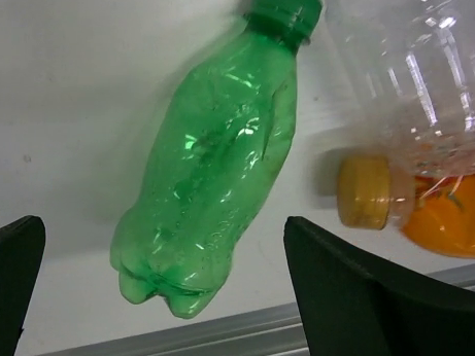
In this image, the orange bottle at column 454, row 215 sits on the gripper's right.
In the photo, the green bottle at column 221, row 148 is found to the right of the gripper.
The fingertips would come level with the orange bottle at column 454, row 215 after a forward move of 2.5 centimetres.
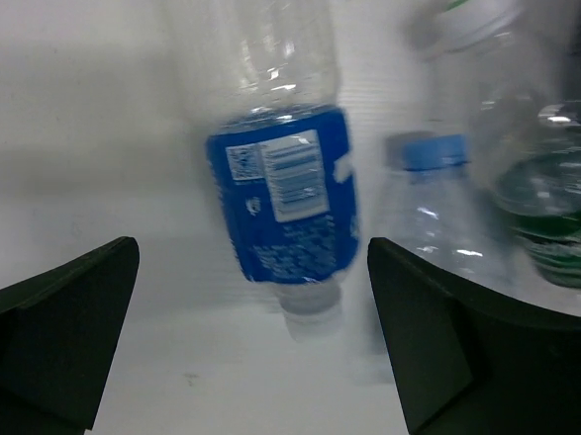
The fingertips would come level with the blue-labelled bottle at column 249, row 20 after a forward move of 10.4 centimetres.
